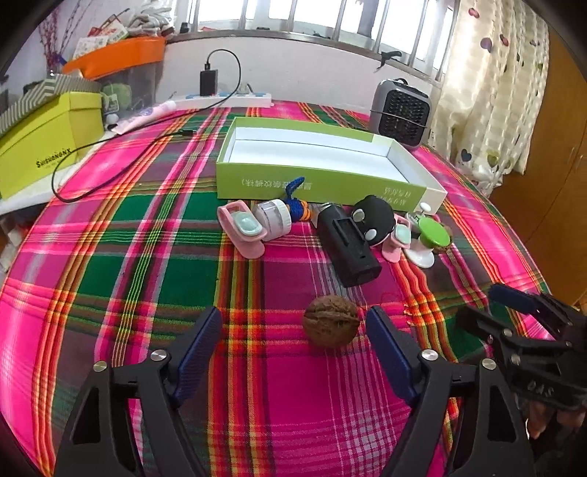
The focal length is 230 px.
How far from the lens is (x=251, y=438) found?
0.08m

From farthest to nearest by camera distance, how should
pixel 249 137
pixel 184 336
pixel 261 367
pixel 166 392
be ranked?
pixel 249 137, pixel 261 367, pixel 184 336, pixel 166 392

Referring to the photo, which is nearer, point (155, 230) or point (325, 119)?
point (155, 230)

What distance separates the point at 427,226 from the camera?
16.3cm

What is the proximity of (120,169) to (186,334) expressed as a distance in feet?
0.83

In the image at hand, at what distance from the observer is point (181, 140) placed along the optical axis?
0.894 ft

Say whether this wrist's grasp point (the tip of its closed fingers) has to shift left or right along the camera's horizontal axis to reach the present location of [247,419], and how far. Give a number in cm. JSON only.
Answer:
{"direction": "left", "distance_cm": 2.2}

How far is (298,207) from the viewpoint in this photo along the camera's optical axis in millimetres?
177

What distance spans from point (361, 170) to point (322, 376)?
247 mm

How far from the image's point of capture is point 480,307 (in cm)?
14.7

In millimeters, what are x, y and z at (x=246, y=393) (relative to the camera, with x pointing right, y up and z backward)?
(-23, -71, -94)

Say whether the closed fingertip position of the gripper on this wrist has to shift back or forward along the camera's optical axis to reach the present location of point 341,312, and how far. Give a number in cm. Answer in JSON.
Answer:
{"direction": "back", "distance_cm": 2.1}

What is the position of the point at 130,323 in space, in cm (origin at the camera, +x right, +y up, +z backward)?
(-9.8, -4.5, -10.5)

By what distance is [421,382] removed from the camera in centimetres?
6.0

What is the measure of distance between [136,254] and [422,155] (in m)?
0.52

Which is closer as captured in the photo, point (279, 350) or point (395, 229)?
point (279, 350)

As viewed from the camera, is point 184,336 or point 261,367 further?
point 261,367

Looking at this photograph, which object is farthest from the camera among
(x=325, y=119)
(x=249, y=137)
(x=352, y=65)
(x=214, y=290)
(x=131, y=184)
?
(x=352, y=65)

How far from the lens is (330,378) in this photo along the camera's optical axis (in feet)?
0.34

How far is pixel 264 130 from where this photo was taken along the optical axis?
0.28 metres

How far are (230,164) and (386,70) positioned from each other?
0.71 meters

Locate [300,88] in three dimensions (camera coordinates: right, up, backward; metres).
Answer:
(0.020, 0.485, -0.559)

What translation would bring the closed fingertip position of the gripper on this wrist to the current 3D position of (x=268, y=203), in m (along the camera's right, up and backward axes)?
(-0.017, 0.066, -0.023)

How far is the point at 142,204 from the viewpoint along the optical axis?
0.17 metres

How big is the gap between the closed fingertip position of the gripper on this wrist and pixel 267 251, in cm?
4.7

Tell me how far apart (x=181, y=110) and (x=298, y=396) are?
1.812 ft

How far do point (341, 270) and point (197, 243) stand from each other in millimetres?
104
